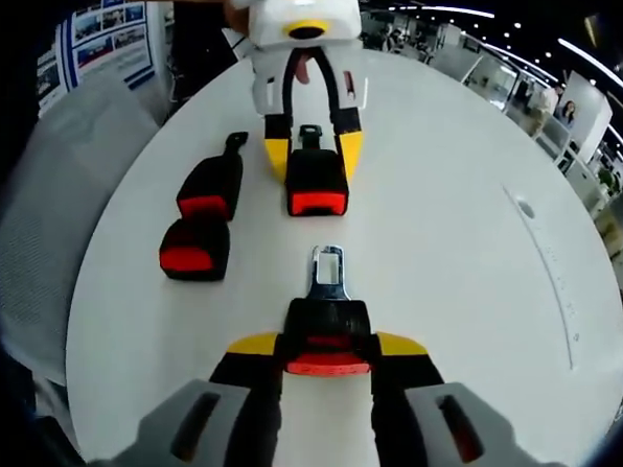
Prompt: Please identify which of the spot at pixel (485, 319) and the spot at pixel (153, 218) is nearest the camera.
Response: spot at pixel (485, 319)

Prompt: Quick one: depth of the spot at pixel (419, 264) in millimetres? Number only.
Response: 163

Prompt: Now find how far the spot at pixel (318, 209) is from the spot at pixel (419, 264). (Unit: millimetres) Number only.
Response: 95

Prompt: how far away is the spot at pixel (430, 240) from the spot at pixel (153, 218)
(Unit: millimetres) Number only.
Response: 269

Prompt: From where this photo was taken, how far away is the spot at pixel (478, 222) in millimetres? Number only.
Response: 194

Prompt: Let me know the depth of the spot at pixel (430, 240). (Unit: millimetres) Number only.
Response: 177

